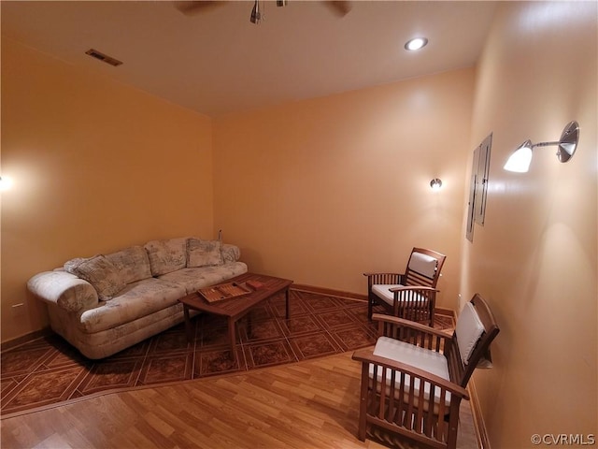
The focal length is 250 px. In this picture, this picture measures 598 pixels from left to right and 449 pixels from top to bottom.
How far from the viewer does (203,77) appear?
9.89 ft

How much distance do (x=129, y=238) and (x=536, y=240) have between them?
158 inches

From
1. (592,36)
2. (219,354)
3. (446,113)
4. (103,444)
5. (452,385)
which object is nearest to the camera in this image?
(592,36)

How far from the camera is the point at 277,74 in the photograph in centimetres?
296

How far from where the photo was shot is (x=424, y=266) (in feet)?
9.32

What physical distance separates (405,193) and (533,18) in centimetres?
212

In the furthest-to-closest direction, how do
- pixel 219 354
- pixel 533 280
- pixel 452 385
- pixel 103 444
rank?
1. pixel 219 354
2. pixel 103 444
3. pixel 452 385
4. pixel 533 280

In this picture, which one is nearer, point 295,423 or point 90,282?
point 295,423

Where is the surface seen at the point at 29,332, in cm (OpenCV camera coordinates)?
(-276, 110, 251)

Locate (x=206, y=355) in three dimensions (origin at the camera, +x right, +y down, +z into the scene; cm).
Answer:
(-88, 124, 231)

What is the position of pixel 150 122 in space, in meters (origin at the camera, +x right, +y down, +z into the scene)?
(-2.12, -1.46, 3.52)

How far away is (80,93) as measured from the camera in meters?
2.78

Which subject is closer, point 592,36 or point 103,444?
point 592,36

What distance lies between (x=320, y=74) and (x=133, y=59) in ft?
6.74

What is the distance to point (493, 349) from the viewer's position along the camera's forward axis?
146 centimetres

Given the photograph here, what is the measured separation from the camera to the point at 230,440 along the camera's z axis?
150 centimetres

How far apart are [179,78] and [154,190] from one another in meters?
1.58

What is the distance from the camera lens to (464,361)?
1358mm

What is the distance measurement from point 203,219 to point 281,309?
229 centimetres

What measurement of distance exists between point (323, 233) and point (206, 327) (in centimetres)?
202

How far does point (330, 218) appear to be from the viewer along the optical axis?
3.71 meters

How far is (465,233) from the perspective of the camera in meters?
2.67

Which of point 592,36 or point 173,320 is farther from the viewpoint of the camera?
point 173,320
